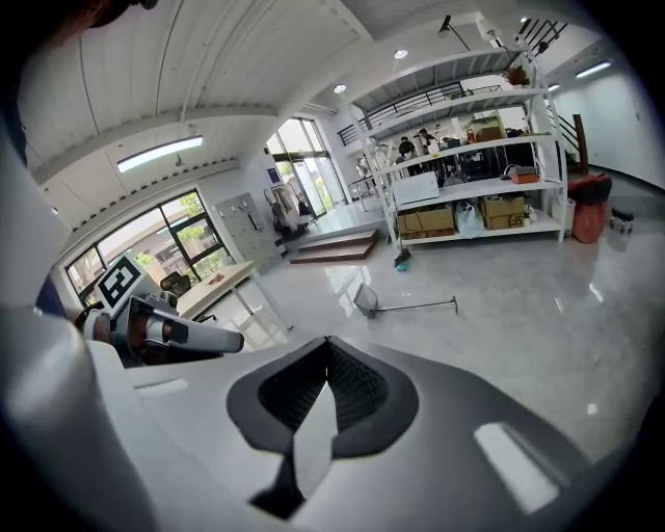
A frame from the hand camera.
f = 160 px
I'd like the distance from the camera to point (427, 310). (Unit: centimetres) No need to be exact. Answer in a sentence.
The camera sees point (427, 310) at a depth of 102 cm.

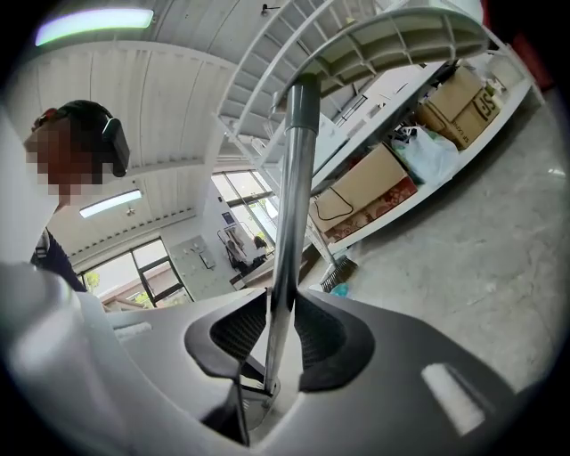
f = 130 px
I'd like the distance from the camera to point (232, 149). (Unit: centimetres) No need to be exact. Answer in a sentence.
The camera sees point (232, 149) at a depth of 443 cm.

